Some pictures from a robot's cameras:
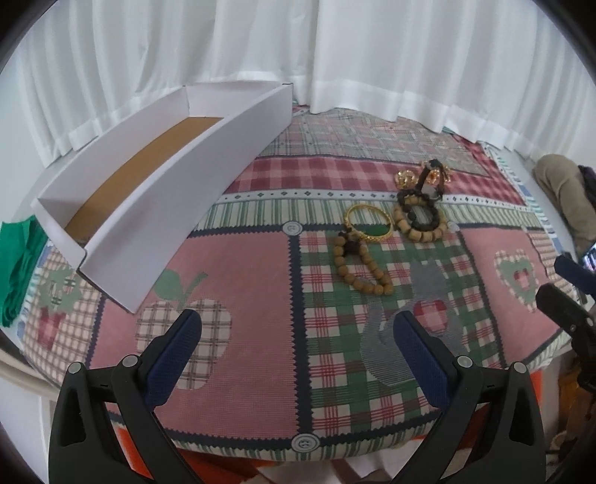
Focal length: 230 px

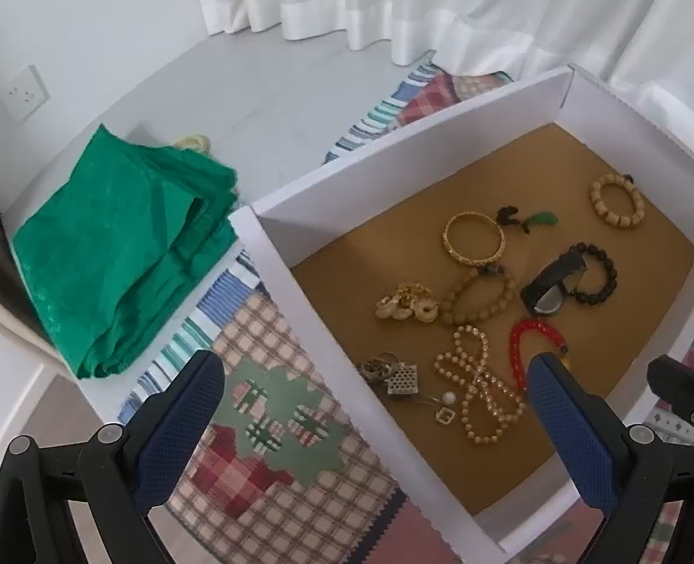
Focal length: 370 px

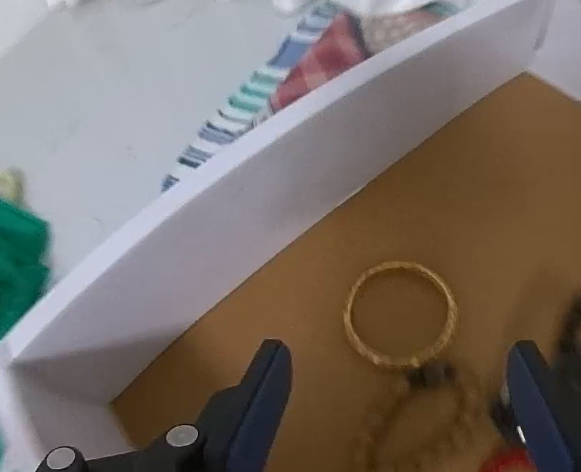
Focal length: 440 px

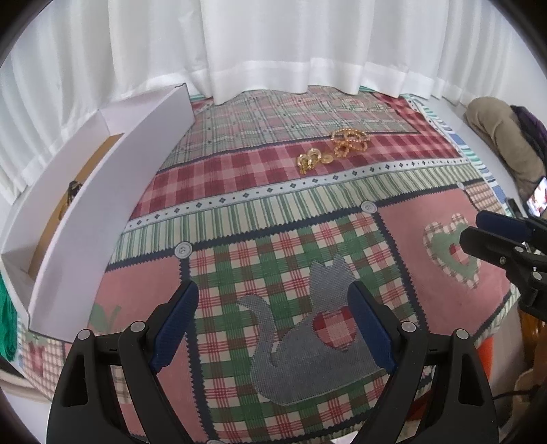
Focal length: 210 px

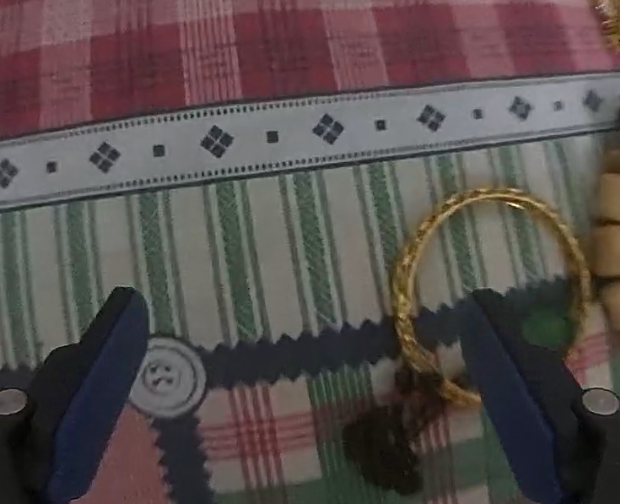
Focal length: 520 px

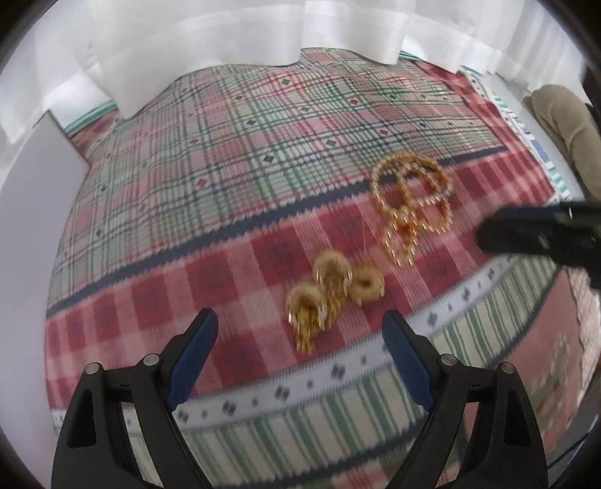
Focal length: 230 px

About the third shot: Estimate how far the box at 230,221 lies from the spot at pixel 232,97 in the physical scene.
~19.9 cm.

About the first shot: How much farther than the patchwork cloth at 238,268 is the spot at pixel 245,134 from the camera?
~6.9 cm.

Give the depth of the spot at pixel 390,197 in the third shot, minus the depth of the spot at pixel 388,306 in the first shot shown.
7.2 cm.

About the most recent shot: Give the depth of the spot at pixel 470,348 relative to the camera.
~11.2 cm.

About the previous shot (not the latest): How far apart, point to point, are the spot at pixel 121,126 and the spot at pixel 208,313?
~5.9 cm.

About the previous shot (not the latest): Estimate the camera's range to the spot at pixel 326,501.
~13.8 cm.

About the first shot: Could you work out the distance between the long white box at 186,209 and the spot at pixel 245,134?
~14.8 cm.

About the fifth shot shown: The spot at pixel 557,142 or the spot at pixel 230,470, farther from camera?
The spot at pixel 557,142.

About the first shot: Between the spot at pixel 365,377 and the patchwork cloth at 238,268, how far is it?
~16.8 cm.

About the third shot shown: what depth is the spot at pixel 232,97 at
~38.8 cm.

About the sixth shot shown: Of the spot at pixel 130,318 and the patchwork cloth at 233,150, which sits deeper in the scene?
The patchwork cloth at 233,150.

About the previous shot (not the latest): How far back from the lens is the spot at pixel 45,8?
~13.9 cm.

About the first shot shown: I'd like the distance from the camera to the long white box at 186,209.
~24.8 cm.

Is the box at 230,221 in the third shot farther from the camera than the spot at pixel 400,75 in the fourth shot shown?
No.

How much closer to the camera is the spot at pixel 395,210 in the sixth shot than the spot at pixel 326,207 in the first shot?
15.5 cm.

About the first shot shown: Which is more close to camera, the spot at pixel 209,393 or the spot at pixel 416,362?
The spot at pixel 416,362.

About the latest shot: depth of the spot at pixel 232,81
~20.6 cm.

